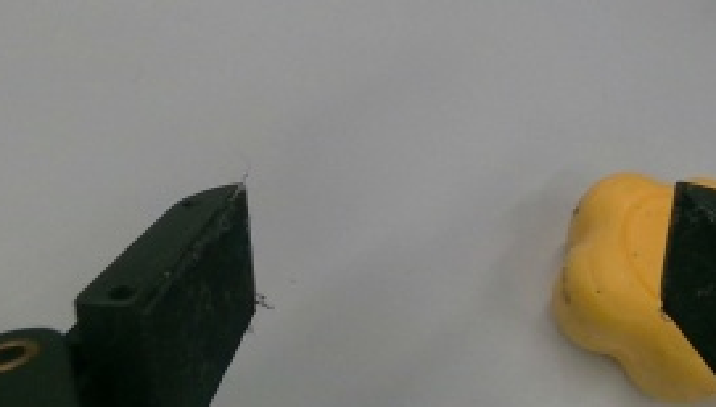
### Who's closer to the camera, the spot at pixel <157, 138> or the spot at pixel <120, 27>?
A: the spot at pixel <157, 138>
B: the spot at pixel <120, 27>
A

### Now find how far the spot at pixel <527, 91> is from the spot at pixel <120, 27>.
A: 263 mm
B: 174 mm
B

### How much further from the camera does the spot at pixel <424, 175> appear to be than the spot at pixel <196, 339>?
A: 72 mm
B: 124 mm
B

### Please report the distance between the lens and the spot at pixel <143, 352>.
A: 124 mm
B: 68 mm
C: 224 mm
B

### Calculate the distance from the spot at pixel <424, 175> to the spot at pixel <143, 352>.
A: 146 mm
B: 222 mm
A

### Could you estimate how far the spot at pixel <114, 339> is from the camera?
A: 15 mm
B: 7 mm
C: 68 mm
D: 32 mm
C

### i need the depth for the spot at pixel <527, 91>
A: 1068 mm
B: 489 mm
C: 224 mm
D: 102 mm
C

